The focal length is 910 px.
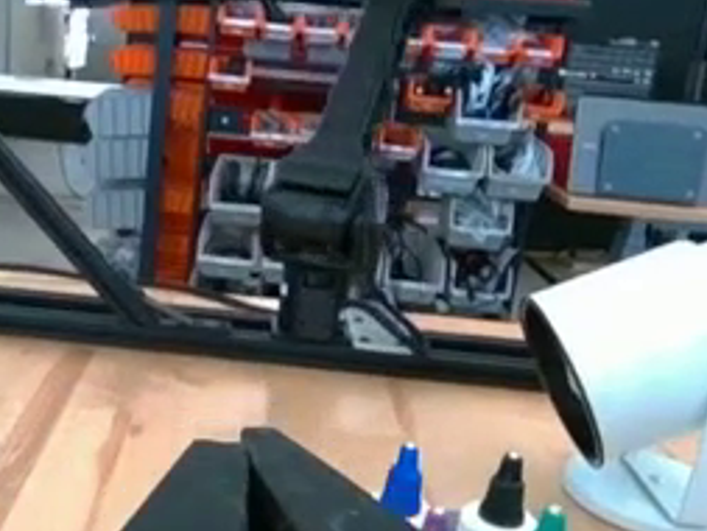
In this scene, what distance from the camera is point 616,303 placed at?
1.768 ft

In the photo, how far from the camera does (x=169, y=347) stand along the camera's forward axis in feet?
2.376

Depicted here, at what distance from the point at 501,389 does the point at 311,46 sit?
65.00 inches

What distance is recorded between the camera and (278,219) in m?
0.717

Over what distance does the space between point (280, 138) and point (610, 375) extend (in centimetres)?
189.4

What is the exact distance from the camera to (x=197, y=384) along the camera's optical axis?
0.669 meters

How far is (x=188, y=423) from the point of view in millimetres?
603

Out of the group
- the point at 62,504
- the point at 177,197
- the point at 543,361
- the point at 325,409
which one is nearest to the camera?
the point at 62,504

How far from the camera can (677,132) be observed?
230.9 cm

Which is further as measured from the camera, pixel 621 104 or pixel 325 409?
pixel 621 104

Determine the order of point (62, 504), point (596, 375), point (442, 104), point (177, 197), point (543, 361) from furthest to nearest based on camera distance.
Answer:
point (177, 197), point (442, 104), point (543, 361), point (596, 375), point (62, 504)

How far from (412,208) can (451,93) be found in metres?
0.295

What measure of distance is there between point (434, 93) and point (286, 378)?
1.650 meters

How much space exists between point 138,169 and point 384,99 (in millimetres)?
1948

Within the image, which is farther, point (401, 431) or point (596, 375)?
point (401, 431)

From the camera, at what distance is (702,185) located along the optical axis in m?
2.321

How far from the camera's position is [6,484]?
48.4cm

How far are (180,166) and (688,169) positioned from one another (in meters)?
1.256

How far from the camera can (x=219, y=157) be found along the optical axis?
2.415 metres

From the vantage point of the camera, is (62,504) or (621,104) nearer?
(62,504)

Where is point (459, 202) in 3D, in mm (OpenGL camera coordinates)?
(239, 149, -2290)

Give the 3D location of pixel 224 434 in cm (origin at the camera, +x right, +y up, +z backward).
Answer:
(-8.5, -11.2, -59.2)

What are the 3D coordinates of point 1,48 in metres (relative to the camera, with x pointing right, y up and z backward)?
(-1.660, 1.038, -4.104)
